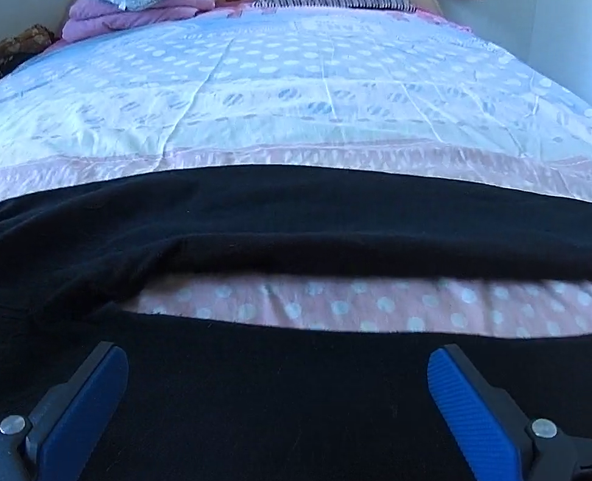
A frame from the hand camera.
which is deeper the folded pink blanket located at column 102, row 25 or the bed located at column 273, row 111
Depth comparison of the folded pink blanket located at column 102, row 25 and the bed located at column 273, row 111: the farther is the folded pink blanket.
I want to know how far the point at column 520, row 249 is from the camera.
The distance between the lens and the point at column 520, row 249 is 0.204 m.
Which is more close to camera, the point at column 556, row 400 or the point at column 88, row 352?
Comparing the point at column 556, row 400 and the point at column 88, row 352, the smaller distance from the camera belongs to the point at column 556, row 400.
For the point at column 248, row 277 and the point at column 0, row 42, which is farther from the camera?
For the point at column 248, row 277 versus the point at column 0, row 42, the deeper object is the point at column 0, row 42.
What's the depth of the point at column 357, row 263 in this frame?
From the lens, the point at column 357, row 263 is about 0.205 m away.
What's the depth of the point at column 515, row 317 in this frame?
Measured from the camera, the point at column 515, row 317 is 0.179 m away.
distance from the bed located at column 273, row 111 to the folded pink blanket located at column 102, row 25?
The estimated distance from the folded pink blanket located at column 102, row 25 to the bed located at column 273, row 111 is 1.082 m.
